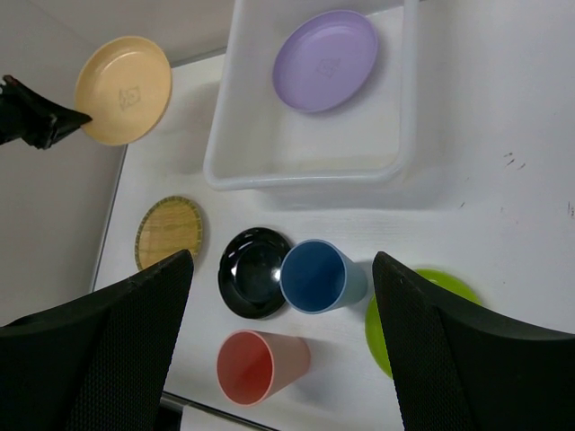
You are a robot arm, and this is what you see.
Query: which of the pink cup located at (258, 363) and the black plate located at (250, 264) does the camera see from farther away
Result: The black plate.
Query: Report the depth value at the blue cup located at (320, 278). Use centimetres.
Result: About 49.6 centimetres.
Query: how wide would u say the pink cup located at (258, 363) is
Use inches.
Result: About 3.2 inches.
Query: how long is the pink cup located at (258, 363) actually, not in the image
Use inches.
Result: About 4.7 inches.
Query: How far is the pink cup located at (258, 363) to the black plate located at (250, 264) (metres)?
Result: About 0.165 metres.
